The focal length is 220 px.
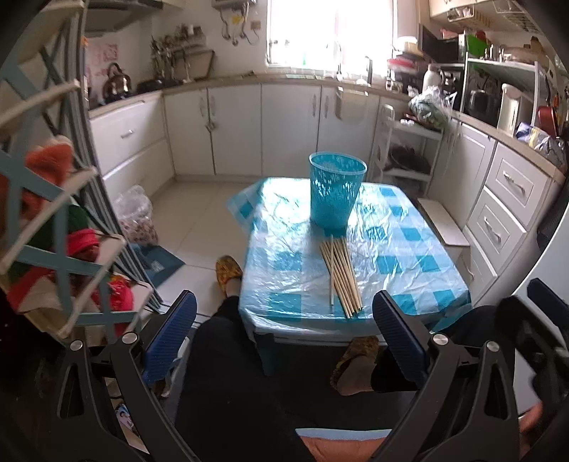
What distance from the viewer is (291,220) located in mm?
552

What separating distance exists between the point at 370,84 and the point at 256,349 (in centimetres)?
189.2

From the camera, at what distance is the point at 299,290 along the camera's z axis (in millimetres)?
392

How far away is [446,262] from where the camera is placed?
0.436m

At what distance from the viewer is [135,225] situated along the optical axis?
35.20 inches

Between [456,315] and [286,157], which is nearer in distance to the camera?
[456,315]

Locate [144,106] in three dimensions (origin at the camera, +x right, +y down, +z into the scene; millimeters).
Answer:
(-921, -824, 1063)

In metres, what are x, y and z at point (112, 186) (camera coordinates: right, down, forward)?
(-0.977, -0.257, 0.953)

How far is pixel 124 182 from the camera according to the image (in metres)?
1.050

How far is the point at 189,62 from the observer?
1.389m

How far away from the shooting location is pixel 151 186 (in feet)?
4.439

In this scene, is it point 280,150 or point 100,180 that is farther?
point 280,150

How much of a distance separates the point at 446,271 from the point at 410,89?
4.540ft

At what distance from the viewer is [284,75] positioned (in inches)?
44.94

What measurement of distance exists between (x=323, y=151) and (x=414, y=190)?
0.678 metres

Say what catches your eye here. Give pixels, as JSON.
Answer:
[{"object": "blue mesh basket", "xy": [337, 194]}]

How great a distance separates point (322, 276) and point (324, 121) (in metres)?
1.173

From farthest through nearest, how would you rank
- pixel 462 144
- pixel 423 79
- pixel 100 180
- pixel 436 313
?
pixel 423 79 → pixel 462 144 → pixel 100 180 → pixel 436 313
